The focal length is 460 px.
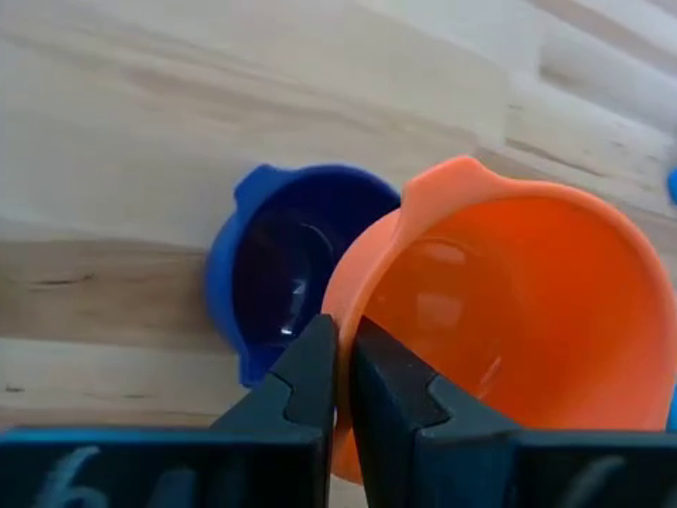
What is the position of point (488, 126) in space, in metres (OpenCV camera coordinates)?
(0.087, -0.074, 0.273)

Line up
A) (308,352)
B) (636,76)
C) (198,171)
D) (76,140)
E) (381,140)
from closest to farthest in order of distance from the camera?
(308,352)
(76,140)
(198,171)
(381,140)
(636,76)

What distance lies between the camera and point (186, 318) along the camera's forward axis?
0.192m

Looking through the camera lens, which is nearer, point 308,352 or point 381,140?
point 308,352

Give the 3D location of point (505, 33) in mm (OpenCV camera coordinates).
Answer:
(99, -131, 279)

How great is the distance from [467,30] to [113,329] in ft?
0.799

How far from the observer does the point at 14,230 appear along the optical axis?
0.532 ft

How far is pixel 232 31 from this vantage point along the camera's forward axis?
0.201 m

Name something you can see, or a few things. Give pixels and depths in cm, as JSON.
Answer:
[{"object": "dark purple-blue cup", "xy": [298, 268], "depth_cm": 20.8}, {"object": "orange plastic cup", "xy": [525, 305], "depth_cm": 14.0}]

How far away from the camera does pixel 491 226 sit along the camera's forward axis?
129 mm

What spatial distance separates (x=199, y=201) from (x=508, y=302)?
0.424ft

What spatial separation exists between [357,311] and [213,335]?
0.123 m

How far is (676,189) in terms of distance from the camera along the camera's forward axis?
0.357 metres

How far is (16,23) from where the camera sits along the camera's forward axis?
162 millimetres

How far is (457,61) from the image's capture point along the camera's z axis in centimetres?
26.2

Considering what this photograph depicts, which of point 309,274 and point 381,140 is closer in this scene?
point 309,274

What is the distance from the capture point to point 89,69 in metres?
0.174

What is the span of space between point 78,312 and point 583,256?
17.5 centimetres
